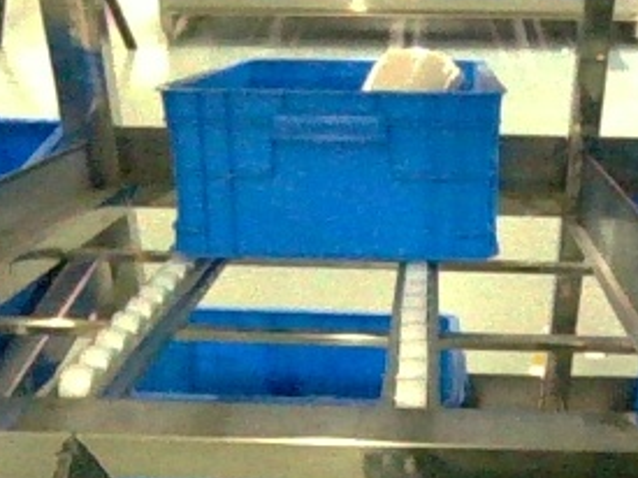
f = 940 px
(1) Would the point at x=265, y=237 be farther from the viewpoint than the point at x=592, y=128? Answer yes or no.
Solution: No.
(2) Is the point at x=595, y=242 more in the foreground than the point at x=254, y=249? Answer yes or no.
Solution: No.
(3) please estimate depth for the point at x=233, y=242
Use mm.
Solution: 900 mm.
(4) Tell me if the point at x=168, y=314 is nearer to the camera than 410 mm. Answer yes or no.
Solution: No.
